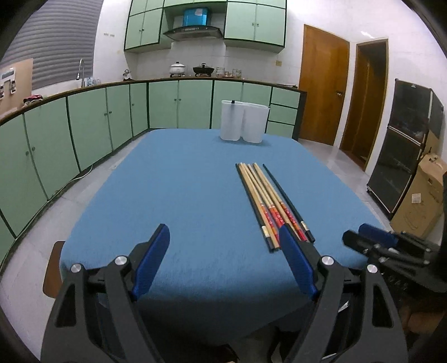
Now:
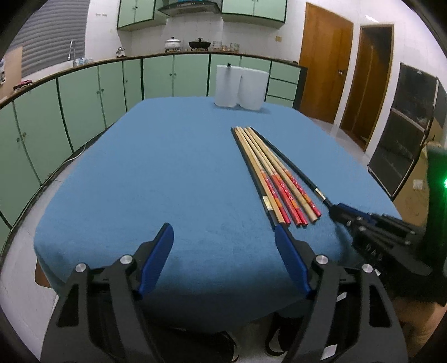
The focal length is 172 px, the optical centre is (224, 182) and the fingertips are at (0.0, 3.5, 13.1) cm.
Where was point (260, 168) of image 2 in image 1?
[260, 202]
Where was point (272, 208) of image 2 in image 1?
[269, 235]
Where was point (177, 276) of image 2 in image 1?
[181, 287]
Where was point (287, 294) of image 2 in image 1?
[286, 303]
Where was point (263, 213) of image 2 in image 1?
[262, 239]
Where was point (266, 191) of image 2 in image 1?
[265, 222]
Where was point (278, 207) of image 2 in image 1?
[274, 234]
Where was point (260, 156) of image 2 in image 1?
[261, 191]
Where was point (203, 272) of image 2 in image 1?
[205, 284]
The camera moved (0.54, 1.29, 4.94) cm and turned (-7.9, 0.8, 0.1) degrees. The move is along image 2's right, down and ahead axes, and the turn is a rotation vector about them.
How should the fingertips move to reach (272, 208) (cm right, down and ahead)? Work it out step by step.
In image 1: (269, 235)
Lens distortion: small
Without the rotation = (269, 235) rotated by (7.9, -0.8, -0.1) degrees = (265, 210)
Shift in x = 265 − 272 = -7 px, too small to triangulate
Estimated depth ≈ 17.6 cm
Right of the camera ≈ 5.1 cm
Down from the camera ≈ 2.7 cm
Offset = (right, down, depth) − fingertips = (5.1, 2.7, 17.6) − (0.0, 3.5, 13.1) = (5.1, -0.8, 4.5) cm
Between the fingers? no
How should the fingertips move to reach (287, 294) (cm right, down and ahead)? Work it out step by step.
In image 1: (286, 303)
Lens distortion: too large to triangulate
Estimated depth ≈ 11.3 cm
Right of the camera ≈ 5.1 cm
Down from the camera ≈ 9.2 cm
Offset = (right, down, depth) − fingertips = (5.1, 9.2, 11.3) − (0.0, 3.5, 13.1) = (5.1, 5.7, -1.8) cm
Between the fingers? no
